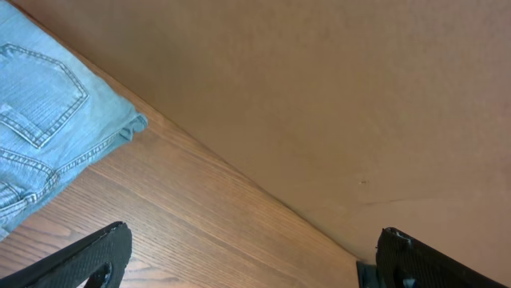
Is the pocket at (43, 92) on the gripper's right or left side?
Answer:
Should be left.
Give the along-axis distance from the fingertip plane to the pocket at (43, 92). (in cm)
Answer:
28.0 cm in the pointing direction.
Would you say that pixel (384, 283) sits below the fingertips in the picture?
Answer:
Yes.
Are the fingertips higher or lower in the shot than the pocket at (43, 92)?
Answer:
In the shot, the fingertips appear lower than the pocket at (43, 92).
